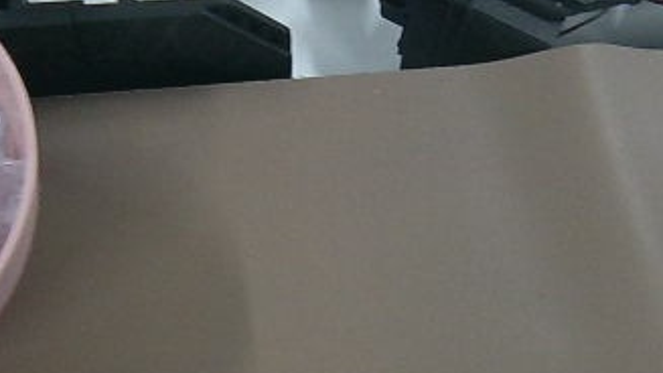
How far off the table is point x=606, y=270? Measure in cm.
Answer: 0.0
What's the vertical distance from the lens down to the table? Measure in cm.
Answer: 43.1
